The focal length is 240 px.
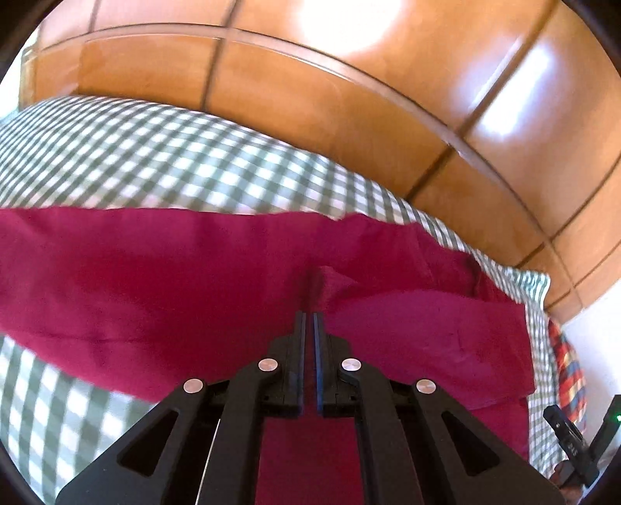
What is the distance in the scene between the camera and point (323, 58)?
0.262 metres

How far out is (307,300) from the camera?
0.167 meters

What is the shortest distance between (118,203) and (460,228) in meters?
0.547

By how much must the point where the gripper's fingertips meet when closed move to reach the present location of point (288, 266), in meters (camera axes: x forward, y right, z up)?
(0.048, -0.016, 0.029)

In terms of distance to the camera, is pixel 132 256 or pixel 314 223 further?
pixel 314 223

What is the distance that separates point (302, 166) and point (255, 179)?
0.074 m

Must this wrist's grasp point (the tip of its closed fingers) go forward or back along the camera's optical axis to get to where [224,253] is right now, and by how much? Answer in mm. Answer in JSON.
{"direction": "forward", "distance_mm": 36}

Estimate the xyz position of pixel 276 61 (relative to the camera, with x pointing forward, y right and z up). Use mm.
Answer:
(275, -53, 306)

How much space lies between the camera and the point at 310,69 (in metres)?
0.279

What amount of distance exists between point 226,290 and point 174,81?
0.433 metres

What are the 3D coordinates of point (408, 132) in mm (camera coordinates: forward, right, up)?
(319, 157, 200)

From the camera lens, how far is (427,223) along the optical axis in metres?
0.343

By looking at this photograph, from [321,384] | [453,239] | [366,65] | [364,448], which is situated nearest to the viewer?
[364,448]

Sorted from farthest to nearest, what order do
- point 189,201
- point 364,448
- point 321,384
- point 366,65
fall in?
point 366,65 > point 189,201 > point 321,384 > point 364,448

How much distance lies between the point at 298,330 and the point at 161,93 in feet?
1.678

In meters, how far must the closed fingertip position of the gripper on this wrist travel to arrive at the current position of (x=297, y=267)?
0.058

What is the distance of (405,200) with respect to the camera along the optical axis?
1.336ft

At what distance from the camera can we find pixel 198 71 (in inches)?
11.44

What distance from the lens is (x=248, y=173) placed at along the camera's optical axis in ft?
0.796

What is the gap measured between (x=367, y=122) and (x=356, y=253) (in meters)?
0.246

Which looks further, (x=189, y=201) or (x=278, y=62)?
(x=278, y=62)

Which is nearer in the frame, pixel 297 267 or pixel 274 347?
pixel 274 347

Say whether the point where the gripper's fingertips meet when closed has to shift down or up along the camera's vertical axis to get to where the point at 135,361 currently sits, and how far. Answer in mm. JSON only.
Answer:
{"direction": "down", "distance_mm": 25}

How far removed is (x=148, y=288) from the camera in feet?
0.433

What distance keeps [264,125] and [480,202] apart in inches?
16.71

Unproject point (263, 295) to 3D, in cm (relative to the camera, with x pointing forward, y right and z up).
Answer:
(16.1, -3.2, -2.6)

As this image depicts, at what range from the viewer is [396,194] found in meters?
0.404
